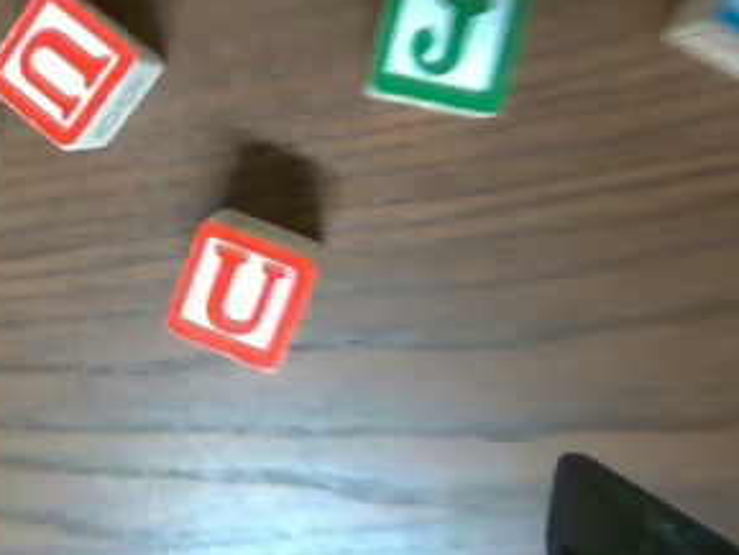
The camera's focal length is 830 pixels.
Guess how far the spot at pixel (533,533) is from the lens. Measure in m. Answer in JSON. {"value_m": 0.244}
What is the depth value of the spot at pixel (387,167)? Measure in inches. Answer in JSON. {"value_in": 8.9}
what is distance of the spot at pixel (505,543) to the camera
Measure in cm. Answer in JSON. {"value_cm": 24.5}
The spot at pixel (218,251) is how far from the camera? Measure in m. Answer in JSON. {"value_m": 0.199}
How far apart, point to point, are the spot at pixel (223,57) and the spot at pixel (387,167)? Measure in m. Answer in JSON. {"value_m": 0.053}
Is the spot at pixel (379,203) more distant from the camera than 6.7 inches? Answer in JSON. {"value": true}
